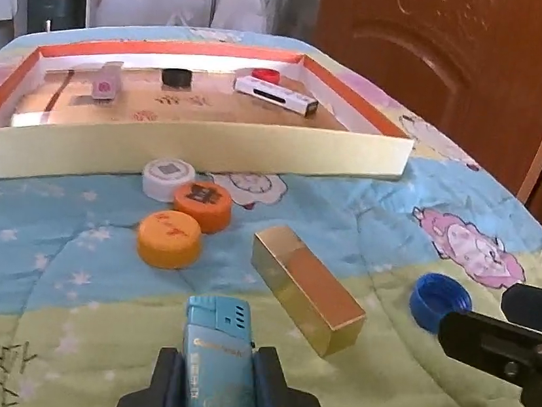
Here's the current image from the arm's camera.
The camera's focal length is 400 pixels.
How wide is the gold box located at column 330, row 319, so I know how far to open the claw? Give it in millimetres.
The gold box located at column 330, row 319: about 24 millimetres.
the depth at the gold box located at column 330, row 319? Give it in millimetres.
144 millimetres from the camera.
